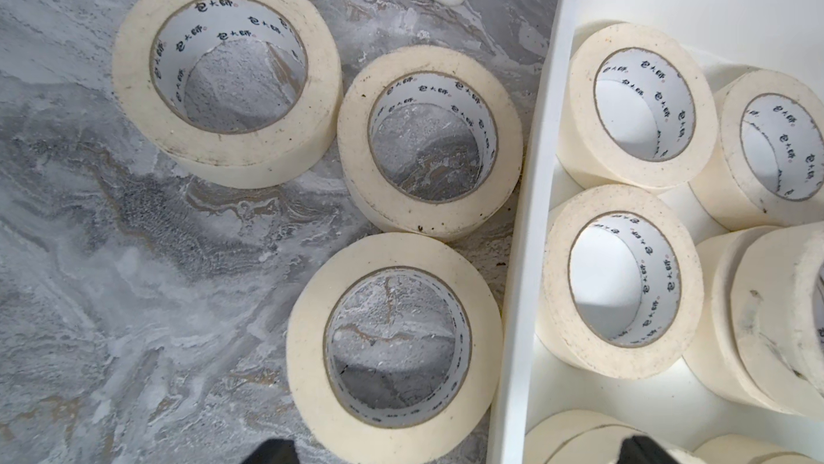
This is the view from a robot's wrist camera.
1. In reach or out of reach: with a 20 cm straight-line reach from the fingertips, is the tape roll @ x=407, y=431 within reach? (yes/no)
yes
2. Tell me: right or left, which way does the shallow off-white plastic storage box @ x=744, y=2 have to move to be centred across the width of the photo?
left
3. Against the shallow off-white plastic storage box @ x=744, y=2, is the tape roll down or up in the picture?
down
4. If the gripper were moved 60 cm forward, would its fingertips stop short of the shallow off-white plastic storage box @ x=744, y=2? (yes/no)
no
